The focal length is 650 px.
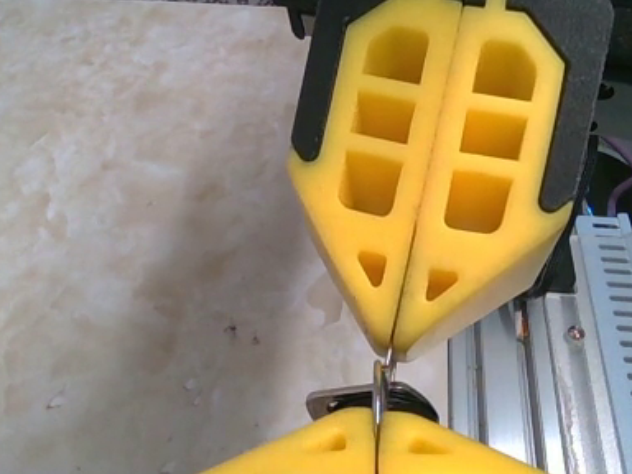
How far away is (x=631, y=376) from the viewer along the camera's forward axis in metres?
0.36

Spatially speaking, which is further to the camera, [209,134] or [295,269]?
[209,134]

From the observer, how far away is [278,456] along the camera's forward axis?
7.9 centimetres

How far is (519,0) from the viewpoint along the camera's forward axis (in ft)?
0.36

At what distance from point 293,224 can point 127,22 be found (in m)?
0.32

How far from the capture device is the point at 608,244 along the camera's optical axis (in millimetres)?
424

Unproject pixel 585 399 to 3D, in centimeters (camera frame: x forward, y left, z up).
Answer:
(35.3, -15.1, -9.1)

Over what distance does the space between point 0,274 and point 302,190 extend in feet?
1.24

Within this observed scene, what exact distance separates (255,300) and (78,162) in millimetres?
195

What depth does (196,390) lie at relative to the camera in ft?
1.22

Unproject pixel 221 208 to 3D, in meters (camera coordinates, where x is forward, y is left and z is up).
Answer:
(0.464, 0.066, 0.021)

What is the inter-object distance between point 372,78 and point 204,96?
1.508ft

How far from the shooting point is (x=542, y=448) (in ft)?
1.10

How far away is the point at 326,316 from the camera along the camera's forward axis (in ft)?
1.31

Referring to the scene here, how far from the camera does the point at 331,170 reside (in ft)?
0.37

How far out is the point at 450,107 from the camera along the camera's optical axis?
0.360ft

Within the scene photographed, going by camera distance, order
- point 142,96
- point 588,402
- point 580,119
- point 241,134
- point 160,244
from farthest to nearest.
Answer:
point 142,96 → point 241,134 → point 160,244 → point 588,402 → point 580,119

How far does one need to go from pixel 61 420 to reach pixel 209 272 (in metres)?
0.12

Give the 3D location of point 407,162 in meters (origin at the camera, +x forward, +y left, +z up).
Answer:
(0.111, -0.016, 0.013)

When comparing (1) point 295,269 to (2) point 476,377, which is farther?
(1) point 295,269

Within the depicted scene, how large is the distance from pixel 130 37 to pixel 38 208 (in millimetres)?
226

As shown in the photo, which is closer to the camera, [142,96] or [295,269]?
[295,269]

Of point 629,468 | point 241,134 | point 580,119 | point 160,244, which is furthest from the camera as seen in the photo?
point 241,134
